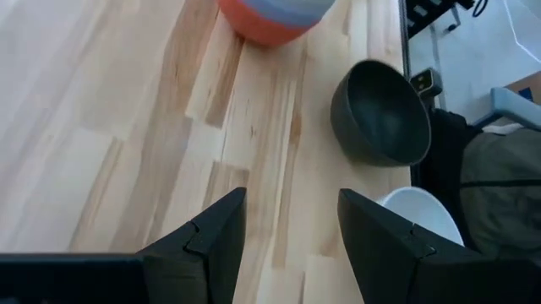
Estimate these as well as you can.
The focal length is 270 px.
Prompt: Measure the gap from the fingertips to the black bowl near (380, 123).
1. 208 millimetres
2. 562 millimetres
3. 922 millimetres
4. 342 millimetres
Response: 4. 342 millimetres

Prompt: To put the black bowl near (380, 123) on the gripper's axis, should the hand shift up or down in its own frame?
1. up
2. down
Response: 2. down

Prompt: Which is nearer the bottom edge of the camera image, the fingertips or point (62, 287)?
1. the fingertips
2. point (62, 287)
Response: 2. point (62, 287)

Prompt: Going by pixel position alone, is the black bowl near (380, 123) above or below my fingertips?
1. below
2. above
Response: 2. above

